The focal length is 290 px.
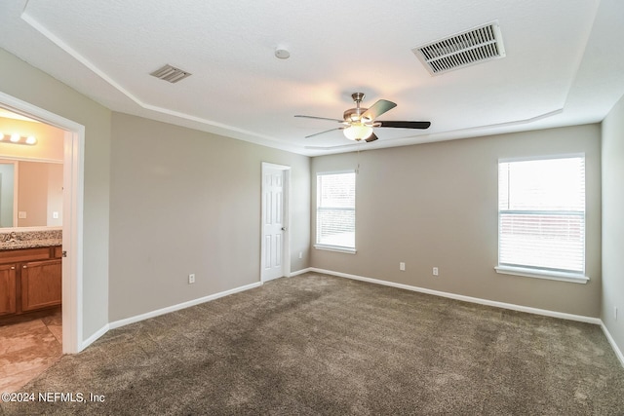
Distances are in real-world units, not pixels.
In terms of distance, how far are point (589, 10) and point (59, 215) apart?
6101mm

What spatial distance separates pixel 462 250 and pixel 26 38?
5275mm

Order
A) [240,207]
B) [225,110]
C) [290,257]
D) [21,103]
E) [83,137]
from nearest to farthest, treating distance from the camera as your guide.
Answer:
[21,103] < [83,137] < [225,110] < [240,207] < [290,257]

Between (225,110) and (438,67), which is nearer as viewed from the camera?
(438,67)

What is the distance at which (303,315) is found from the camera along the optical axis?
3.79m

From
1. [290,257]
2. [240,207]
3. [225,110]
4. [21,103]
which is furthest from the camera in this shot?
[290,257]

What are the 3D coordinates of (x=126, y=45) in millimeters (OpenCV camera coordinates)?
(-1318, -1155, 2027)

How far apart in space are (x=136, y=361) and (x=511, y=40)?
13.1 ft

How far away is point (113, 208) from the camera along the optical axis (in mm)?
3311

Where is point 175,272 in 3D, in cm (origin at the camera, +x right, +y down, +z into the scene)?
(-187, 88, 392)

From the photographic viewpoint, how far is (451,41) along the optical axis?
1.95m

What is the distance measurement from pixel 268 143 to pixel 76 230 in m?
3.09

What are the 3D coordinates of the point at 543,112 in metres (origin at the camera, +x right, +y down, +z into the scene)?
(2.74, -1.13, 3.38)

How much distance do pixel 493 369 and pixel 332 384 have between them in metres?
1.48

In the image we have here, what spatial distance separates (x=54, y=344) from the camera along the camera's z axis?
118 inches

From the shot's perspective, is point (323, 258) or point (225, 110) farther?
point (323, 258)

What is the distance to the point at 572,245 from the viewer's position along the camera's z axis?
12.2 feet

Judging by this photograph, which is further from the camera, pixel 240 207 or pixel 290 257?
pixel 290 257

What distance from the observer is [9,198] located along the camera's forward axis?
3967mm

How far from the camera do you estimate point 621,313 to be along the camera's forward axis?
2746 mm

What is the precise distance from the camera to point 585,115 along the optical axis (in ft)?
10.7

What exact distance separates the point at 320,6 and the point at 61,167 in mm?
4767

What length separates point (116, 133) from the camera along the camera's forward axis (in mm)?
3322
